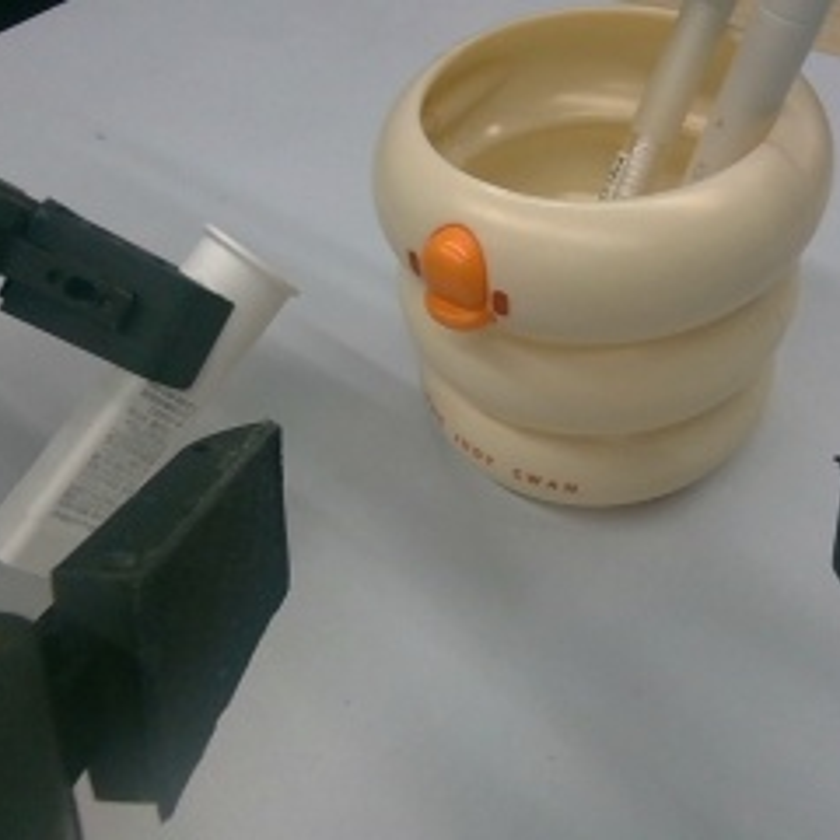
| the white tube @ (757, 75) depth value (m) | 0.15 |
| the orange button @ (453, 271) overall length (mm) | 20 |
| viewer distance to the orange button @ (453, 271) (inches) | 6 |
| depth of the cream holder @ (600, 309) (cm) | 15 |
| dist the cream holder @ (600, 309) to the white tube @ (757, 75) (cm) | 6 |
